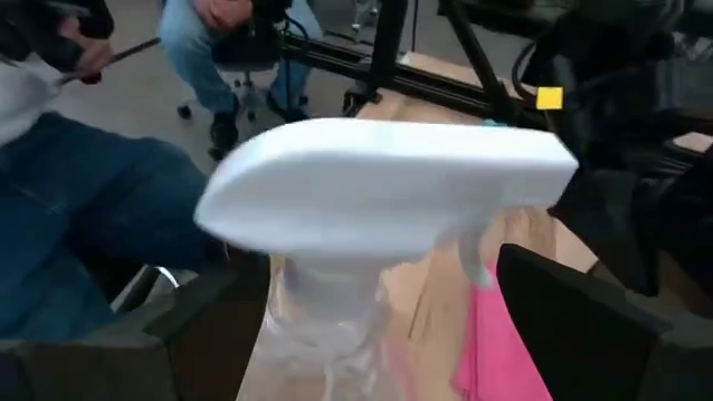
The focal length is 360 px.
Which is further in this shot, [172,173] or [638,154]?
[172,173]

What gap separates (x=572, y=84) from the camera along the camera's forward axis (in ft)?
0.92

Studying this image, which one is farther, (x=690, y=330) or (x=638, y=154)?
(x=638, y=154)

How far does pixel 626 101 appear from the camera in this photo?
24.4 centimetres

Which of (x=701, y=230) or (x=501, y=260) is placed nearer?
(x=501, y=260)

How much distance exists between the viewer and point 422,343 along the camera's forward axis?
32.6 centimetres

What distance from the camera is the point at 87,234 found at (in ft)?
1.69

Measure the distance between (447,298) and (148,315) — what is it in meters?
0.34

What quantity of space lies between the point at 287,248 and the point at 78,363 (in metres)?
0.06

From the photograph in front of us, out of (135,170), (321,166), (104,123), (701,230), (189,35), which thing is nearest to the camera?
(321,166)

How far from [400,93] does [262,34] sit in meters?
0.29

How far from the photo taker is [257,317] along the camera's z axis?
0.09m

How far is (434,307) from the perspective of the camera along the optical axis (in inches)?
13.90

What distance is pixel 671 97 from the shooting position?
0.22m

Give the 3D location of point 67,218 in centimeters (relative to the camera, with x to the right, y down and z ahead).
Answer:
(-39.3, 2.4, 48.7)

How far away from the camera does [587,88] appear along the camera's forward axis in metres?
0.27

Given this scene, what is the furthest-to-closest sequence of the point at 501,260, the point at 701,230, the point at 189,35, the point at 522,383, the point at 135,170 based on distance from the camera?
the point at 189,35 > the point at 135,170 > the point at 522,383 > the point at 701,230 > the point at 501,260

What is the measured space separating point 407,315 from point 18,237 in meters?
0.47

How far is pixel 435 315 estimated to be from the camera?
347mm

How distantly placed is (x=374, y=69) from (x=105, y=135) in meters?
0.45

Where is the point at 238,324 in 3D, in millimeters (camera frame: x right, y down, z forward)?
(-26, 28, 81)

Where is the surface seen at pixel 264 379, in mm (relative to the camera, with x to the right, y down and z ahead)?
(-73, 141, 284)

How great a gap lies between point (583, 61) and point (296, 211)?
289 millimetres
